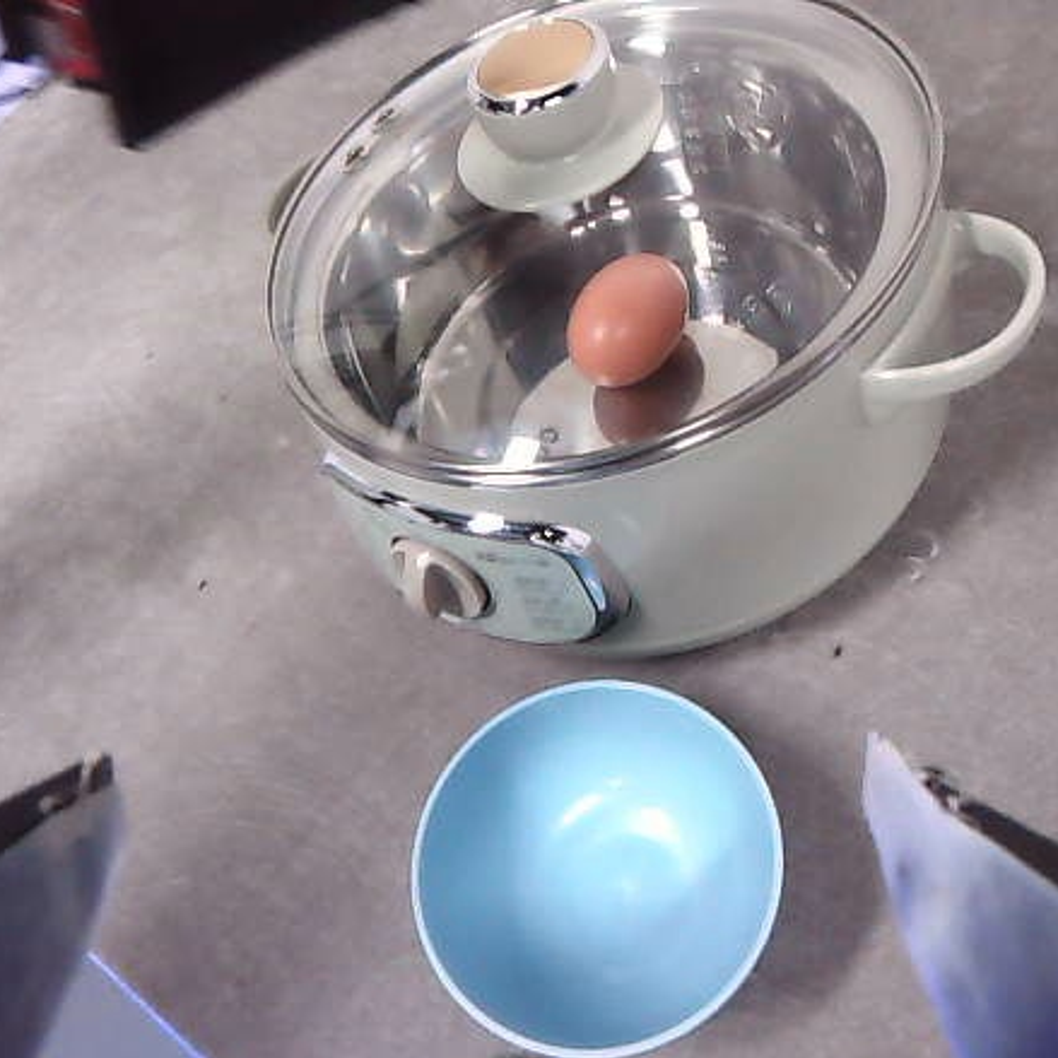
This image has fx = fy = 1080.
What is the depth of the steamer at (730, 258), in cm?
35.9
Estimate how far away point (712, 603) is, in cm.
37.7
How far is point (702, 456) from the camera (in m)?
0.320
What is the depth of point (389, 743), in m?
0.454
